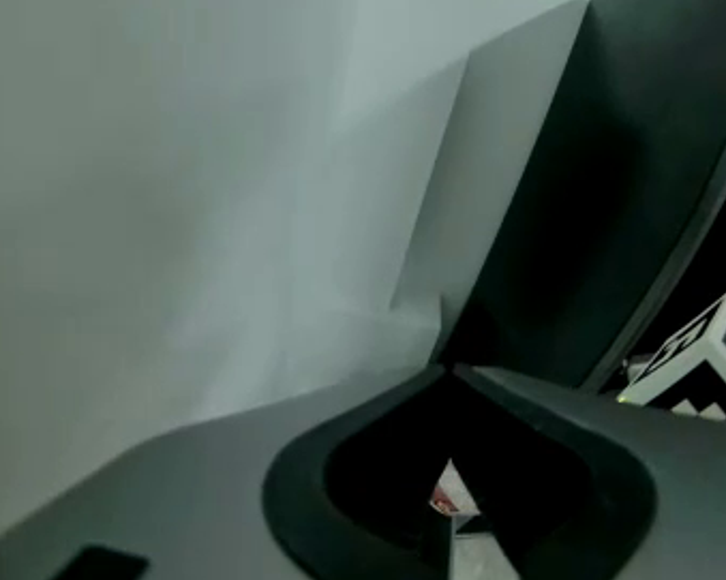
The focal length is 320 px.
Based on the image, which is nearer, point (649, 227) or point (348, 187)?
point (649, 227)

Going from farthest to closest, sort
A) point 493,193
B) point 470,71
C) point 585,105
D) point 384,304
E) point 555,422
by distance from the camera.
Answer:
point 384,304
point 493,193
point 470,71
point 585,105
point 555,422

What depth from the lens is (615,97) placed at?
0.842 feet

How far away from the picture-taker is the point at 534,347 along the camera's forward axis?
1.358ft

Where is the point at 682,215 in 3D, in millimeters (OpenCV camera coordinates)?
(262, -48, 181)

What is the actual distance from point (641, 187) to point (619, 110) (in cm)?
11.1

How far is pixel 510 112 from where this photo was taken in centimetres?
42.9

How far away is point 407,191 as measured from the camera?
0.470 meters

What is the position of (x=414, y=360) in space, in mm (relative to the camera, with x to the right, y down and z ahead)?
(101, 147, 668)

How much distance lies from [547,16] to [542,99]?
5.49 inches

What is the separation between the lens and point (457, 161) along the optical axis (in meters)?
0.498

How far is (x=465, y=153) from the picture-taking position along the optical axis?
1.595 ft

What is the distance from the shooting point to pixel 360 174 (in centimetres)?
46.1

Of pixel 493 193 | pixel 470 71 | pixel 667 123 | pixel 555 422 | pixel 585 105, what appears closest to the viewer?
pixel 555 422

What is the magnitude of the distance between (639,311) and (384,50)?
43.4 centimetres

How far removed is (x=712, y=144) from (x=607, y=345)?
0.714ft

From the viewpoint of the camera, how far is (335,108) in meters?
0.388

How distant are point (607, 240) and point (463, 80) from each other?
332 millimetres

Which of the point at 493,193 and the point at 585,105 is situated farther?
the point at 493,193

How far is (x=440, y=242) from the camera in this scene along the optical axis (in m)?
0.603

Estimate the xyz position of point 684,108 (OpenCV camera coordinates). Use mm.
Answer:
(282, -149, 164)

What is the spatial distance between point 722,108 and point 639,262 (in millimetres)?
160

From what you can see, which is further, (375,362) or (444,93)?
(375,362)
